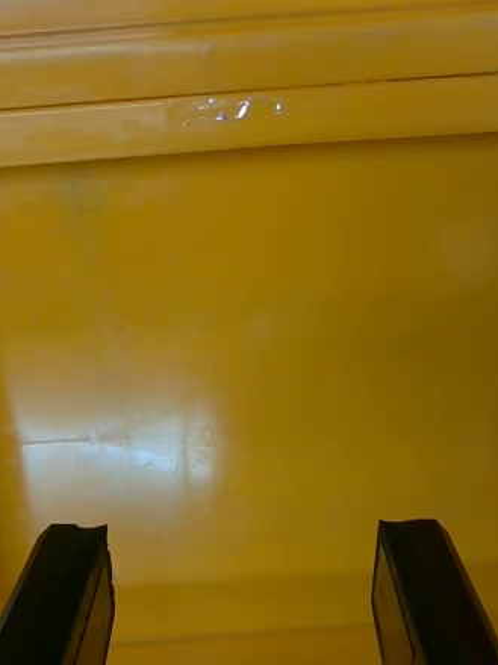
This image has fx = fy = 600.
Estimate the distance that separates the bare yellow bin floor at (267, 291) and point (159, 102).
0.109 meters
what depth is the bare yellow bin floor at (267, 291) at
0.247 meters
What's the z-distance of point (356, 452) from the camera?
0.284 meters
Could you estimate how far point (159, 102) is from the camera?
0.152 meters
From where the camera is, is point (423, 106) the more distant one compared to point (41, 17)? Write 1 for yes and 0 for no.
0
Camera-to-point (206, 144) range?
0.158 meters
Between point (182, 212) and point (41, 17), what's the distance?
0.086 meters
